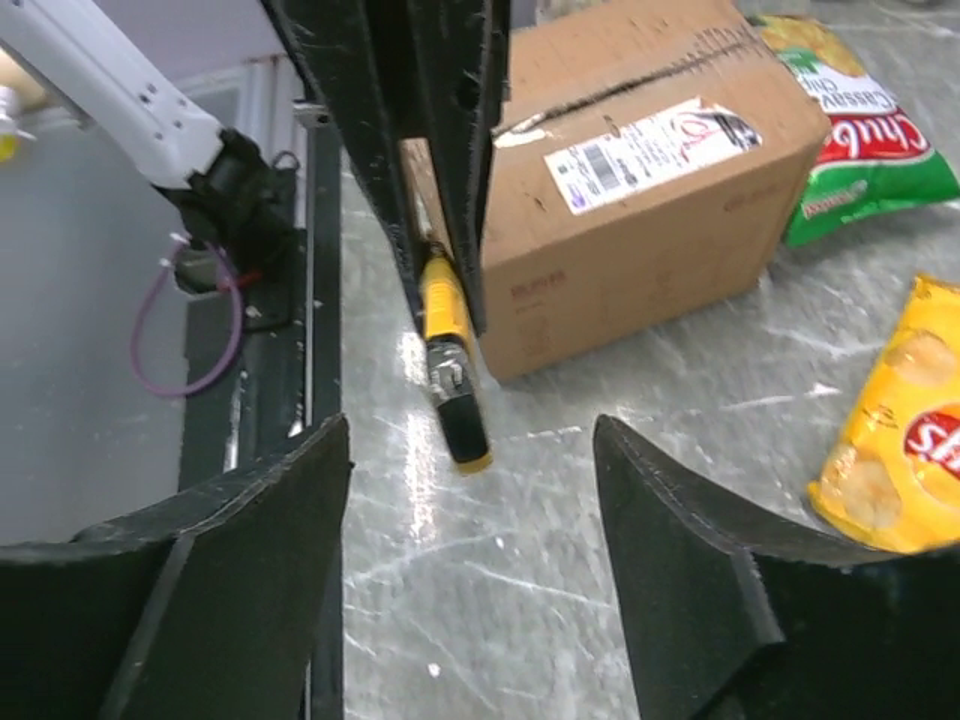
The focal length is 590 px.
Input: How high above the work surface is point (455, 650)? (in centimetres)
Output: Its height is 0.0 centimeters.
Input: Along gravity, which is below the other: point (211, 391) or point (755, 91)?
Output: Point (211, 391) is lower.
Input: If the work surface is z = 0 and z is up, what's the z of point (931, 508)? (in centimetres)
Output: Its height is 2.1 centimeters.
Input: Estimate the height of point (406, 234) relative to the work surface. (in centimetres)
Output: Its height is 34.3 centimeters.
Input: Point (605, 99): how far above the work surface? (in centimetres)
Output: Its height is 18.9 centimeters.
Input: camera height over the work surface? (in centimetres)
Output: The camera is at 49.4 centimeters.
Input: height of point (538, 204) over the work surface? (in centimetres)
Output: It's 18.7 centimeters up.
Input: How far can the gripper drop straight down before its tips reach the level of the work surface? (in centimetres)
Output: The tips are 35.2 centimeters up.
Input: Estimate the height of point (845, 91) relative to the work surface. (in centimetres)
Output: Its height is 9.1 centimeters.
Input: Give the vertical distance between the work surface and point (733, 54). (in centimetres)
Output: Its height is 19.0 centimeters.
